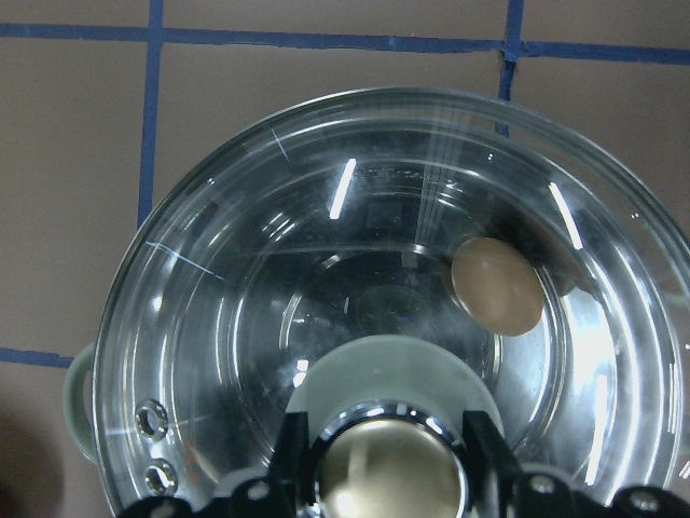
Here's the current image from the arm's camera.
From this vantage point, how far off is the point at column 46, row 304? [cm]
approx. 36.6 centimeters

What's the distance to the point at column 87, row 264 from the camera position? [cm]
approx. 36.2 centimeters

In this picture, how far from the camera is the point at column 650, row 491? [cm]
approx. 10.2 centimeters

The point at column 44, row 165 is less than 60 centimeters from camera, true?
yes

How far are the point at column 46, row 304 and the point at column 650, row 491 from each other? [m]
approx. 0.387 meters

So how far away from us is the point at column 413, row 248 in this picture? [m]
approx. 0.285 meters

